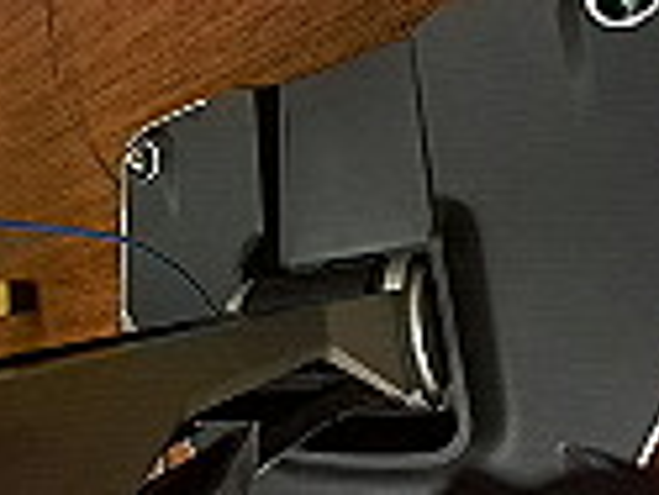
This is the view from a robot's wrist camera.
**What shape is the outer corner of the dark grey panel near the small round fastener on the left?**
Rounded

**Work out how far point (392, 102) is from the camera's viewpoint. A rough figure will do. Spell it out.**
five hundred eleven millimetres

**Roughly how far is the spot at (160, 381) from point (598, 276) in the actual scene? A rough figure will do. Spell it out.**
three hundred thirty-six millimetres

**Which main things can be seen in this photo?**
Wood-grain surface, dark grey panels, a dark bar, a thin curved line

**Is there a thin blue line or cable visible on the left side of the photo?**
Yes, there is

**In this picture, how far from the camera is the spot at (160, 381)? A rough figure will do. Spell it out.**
one hundred sixty-nine millimetres

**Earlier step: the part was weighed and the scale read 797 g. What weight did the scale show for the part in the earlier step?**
797 g

